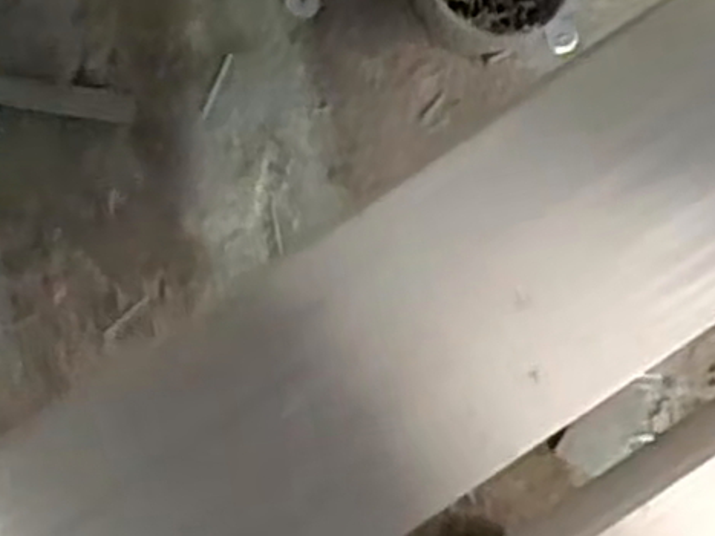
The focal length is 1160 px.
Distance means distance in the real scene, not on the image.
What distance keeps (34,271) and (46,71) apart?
0.531 ft

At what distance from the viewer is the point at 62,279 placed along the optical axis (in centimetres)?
91.9

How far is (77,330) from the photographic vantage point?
920mm

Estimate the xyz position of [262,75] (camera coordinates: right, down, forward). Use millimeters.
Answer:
(-77, -155, 936)

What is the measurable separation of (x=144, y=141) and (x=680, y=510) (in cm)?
60.8

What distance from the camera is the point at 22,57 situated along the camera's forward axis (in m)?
0.925

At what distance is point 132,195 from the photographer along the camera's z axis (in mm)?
913

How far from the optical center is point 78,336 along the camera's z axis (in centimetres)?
92.0

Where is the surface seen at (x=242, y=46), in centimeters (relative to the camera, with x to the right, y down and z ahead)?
(-9.2, -17.7, 93.0)

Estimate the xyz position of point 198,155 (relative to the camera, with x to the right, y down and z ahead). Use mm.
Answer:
(-127, -90, 923)

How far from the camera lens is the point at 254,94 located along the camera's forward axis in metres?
0.934

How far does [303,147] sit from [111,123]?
0.156 meters

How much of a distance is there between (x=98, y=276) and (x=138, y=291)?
0.111 ft

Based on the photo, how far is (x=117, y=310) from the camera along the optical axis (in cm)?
92.0

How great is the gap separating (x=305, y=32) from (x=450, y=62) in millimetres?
120

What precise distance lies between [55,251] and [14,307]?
0.182 feet

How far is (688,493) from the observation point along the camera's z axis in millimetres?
402

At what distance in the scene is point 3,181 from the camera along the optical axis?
0.912 meters
